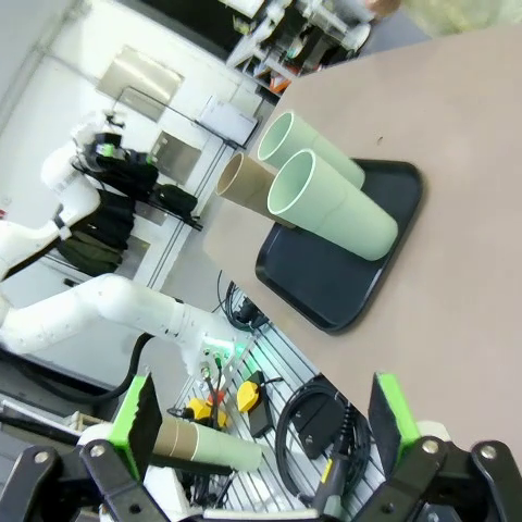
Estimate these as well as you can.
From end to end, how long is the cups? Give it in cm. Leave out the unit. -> 17.4
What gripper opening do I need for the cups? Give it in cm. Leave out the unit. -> 7.5
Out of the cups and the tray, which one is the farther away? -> tray
